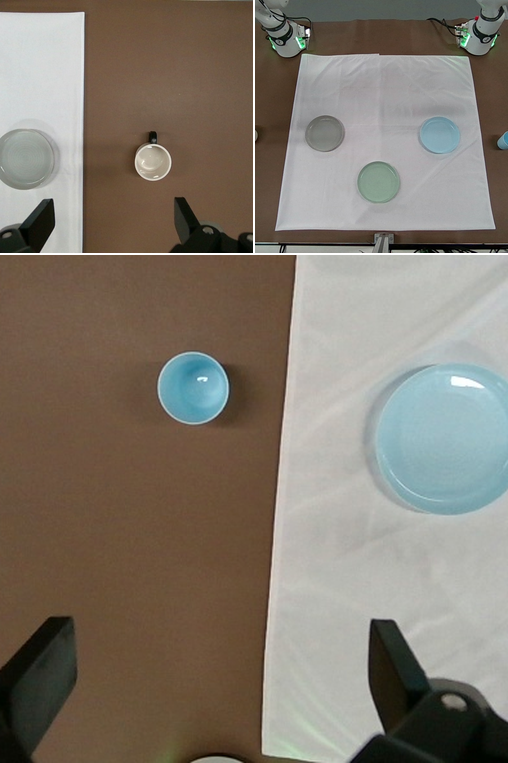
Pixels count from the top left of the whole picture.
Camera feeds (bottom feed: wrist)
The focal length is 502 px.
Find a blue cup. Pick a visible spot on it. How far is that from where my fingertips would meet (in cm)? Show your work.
Where the fingertips would meet: at (221, 648), depth ~ 16.4 cm
Blue cup: at (193, 389), depth ~ 61.1 cm
Ahead = object depth - fingertip depth = 61.1 - 16.4 = 44.7 cm
Right of the fingertips ~ -6.2 cm
Down from the fingertips ~ -14.7 cm
Total distance = sqrt(ahead**2 + right**2 + down**2) = sqrt(44.7**2 + (-6.2)**2 + (-14.7)**2) = 47.5 cm
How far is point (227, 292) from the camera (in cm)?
59.6
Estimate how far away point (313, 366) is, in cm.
60.6
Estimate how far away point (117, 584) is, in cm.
65.7
